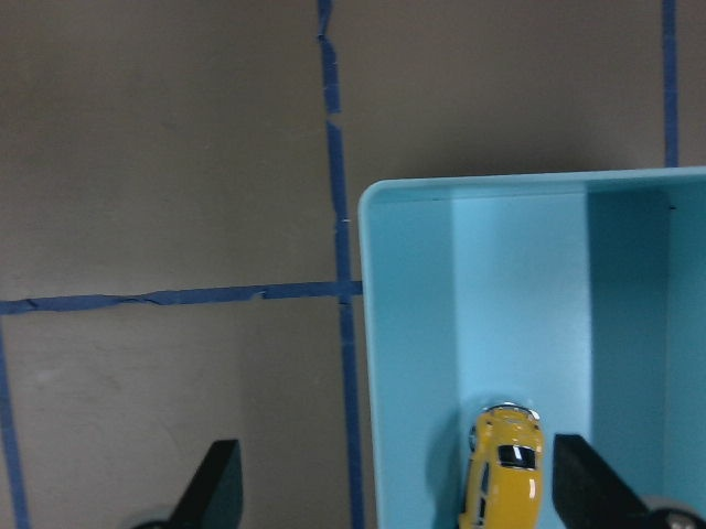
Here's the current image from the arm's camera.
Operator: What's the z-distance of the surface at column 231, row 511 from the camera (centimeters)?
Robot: 13.5
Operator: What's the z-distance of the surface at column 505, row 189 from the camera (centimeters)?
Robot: 31.6
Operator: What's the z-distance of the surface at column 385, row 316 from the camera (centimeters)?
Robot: 36.0
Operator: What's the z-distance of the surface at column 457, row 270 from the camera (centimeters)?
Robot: 36.0
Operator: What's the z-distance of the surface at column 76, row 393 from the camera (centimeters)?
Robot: 35.3
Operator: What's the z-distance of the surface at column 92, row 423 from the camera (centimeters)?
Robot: 35.6
